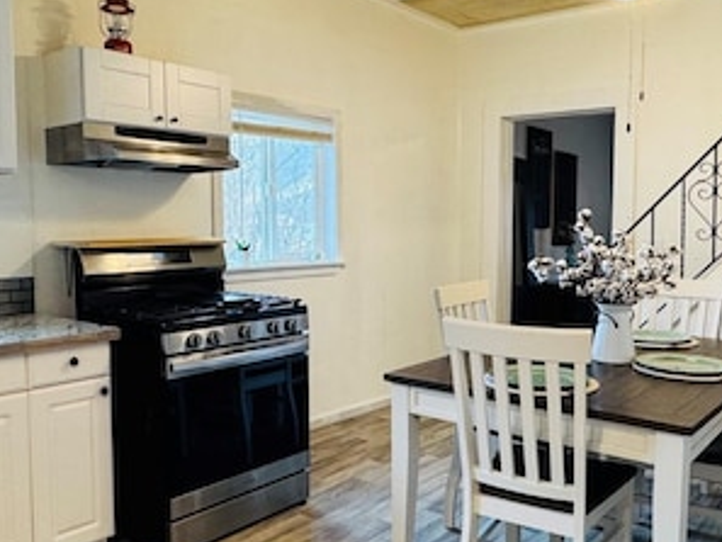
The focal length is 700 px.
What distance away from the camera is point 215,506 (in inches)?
114

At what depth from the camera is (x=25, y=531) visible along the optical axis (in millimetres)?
2493

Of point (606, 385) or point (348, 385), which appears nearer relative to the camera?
point (606, 385)

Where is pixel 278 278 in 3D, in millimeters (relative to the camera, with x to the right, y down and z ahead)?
(-489, 46, 4198)

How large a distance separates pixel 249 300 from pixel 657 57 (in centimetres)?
327

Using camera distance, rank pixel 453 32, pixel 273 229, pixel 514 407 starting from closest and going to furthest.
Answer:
pixel 514 407 < pixel 273 229 < pixel 453 32

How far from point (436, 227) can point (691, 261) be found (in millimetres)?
1847

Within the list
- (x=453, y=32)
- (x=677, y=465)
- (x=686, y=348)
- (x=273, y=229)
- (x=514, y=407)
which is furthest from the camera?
(x=453, y=32)

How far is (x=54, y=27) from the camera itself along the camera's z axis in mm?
3153

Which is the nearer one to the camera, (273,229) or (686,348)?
(686,348)

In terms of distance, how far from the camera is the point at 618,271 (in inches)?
103

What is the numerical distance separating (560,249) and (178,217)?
463 cm

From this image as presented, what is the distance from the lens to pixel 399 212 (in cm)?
513

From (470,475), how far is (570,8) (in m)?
3.86

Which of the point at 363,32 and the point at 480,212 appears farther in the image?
the point at 480,212

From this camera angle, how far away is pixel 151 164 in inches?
124

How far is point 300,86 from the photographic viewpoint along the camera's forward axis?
14.1 ft

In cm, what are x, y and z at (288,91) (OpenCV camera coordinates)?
(-43, -107, 422)

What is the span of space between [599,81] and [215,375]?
11.6 ft

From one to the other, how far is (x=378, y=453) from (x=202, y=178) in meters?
1.82

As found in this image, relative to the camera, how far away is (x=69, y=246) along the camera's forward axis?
10.0 ft

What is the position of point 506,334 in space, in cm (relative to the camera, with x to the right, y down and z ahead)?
(43, 19, 204)

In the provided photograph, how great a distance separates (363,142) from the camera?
4773 mm
